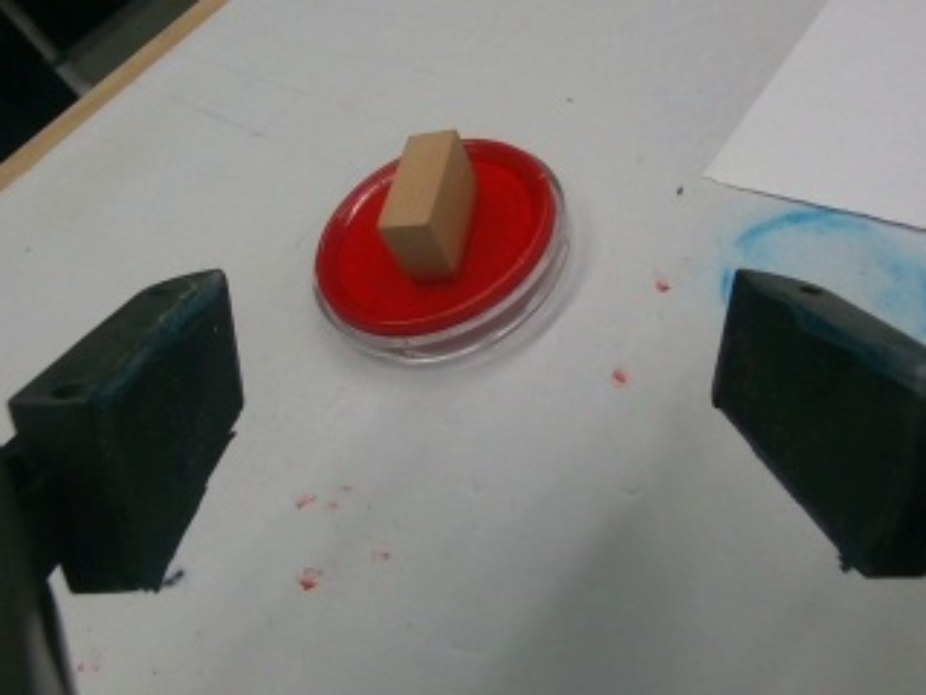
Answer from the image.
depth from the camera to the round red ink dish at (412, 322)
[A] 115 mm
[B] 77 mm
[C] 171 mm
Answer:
C
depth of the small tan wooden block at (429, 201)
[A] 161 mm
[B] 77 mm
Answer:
A
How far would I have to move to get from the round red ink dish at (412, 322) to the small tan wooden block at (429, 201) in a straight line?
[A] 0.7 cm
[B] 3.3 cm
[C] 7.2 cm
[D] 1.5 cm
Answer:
B
